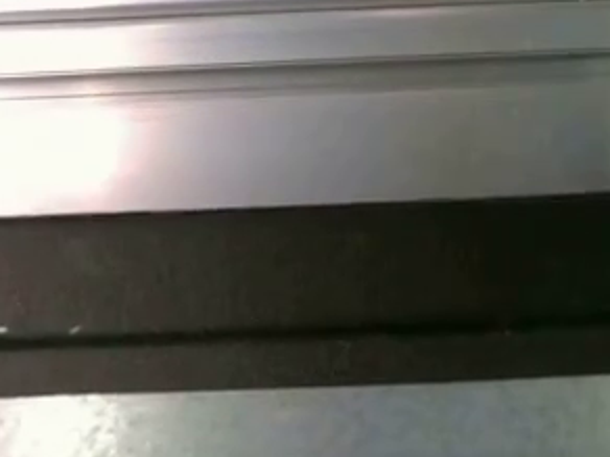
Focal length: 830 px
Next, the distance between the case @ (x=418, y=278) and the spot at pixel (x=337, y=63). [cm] 19.0
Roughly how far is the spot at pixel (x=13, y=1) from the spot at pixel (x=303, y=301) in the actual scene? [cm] 21.6
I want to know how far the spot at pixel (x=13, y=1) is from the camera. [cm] 24.2
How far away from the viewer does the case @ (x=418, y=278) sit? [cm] 5.4
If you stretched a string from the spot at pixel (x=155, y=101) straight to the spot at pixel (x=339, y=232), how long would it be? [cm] 19.8
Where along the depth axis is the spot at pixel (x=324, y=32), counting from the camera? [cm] 23.6
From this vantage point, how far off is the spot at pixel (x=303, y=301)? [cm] 5.5
